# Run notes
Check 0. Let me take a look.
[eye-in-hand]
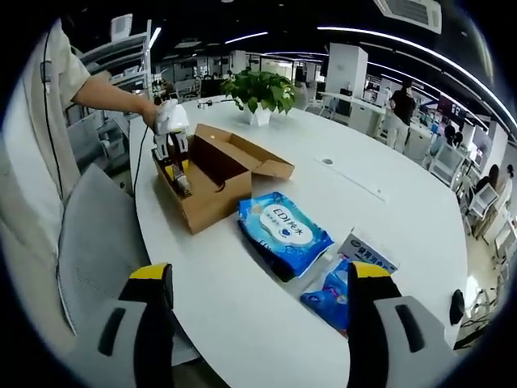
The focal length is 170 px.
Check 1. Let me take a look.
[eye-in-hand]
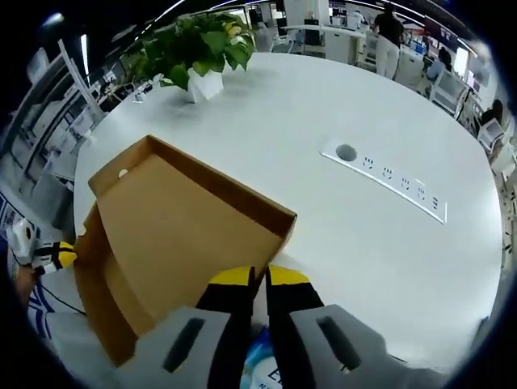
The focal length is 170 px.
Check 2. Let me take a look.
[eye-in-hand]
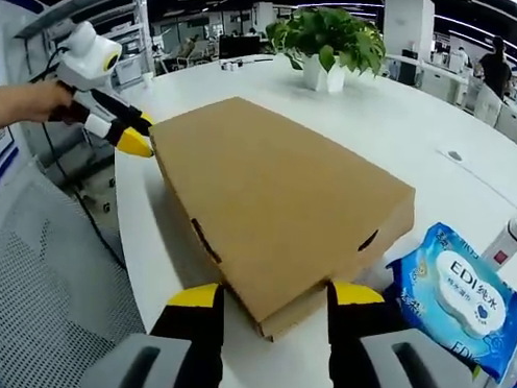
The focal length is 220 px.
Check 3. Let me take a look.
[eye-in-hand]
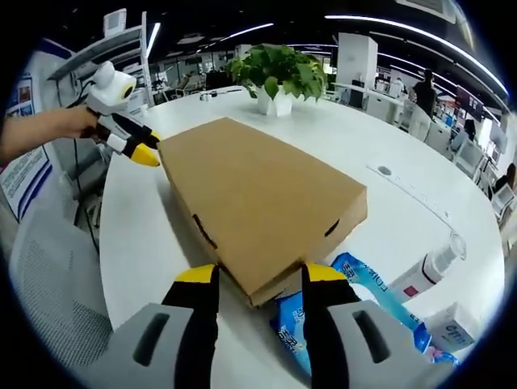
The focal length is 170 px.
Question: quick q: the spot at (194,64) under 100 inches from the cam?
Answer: no

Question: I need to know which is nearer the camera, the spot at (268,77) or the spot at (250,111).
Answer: the spot at (268,77)

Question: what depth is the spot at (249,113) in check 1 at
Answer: around 15.0 inches

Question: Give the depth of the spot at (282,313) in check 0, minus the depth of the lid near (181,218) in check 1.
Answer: 1.3 inches

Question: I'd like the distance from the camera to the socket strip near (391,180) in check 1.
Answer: around 9.1 inches

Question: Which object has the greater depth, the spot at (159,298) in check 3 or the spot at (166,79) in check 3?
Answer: the spot at (166,79) in check 3

